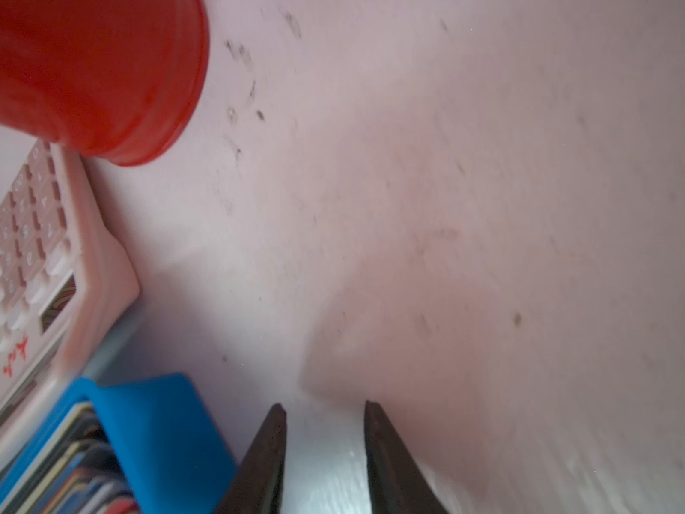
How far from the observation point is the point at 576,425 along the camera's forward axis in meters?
0.08

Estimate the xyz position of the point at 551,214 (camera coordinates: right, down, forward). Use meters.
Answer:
(0.057, -0.011, 0.083)

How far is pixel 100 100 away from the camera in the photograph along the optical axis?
99 millimetres

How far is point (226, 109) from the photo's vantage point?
12.0cm

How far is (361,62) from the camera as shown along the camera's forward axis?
10.1cm

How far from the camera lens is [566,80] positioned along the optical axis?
0.270 feet

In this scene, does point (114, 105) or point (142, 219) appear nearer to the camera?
point (114, 105)

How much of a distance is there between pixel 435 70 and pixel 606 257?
6.9cm

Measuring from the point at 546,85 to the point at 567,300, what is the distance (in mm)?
55

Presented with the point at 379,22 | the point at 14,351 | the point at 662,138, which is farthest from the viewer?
the point at 14,351

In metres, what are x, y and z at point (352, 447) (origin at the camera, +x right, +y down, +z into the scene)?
(0.003, 0.062, 0.100)

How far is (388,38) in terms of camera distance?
98mm

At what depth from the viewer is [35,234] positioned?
0.13 m

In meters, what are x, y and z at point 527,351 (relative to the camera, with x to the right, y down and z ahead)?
(0.051, 0.025, 0.084)

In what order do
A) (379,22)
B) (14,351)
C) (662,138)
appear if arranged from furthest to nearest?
(14,351) > (379,22) > (662,138)

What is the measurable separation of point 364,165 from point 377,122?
0.01 m

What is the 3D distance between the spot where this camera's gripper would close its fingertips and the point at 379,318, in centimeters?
3.7

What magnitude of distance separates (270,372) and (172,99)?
0.11 meters

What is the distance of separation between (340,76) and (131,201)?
4.60 inches

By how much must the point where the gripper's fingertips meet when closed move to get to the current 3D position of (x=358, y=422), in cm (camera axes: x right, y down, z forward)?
(1.4, 0.3, 0.5)

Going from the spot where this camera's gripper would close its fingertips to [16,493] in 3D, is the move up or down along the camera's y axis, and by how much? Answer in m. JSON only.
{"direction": "down", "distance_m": 0.035}

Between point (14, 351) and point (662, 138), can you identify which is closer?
point (662, 138)

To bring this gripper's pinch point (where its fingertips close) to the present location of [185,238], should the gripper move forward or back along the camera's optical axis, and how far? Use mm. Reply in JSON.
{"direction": "forward", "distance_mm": 32}

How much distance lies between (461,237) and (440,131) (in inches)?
1.25

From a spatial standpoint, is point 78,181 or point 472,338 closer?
point 472,338

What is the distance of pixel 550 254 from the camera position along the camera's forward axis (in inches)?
3.27

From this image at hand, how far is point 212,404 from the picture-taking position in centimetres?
12.0
